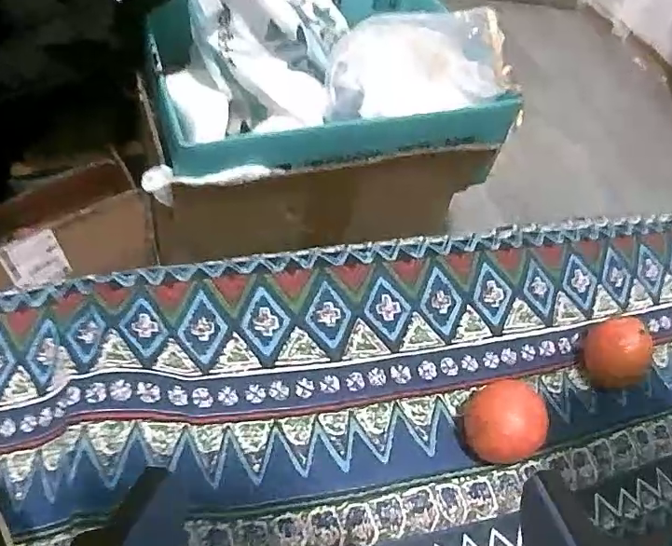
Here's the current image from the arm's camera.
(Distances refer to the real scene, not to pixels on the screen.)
point-to-point distance the point at 413,344–the point at 547,277: 4.4 inches
point-to-point distance the point at 318,380–the point at 433,280: 3.8 inches
point-to-point distance the point at 290,204–the point at 448,156: 6.7 inches
the point at 547,277 camera depth: 14.7 inches
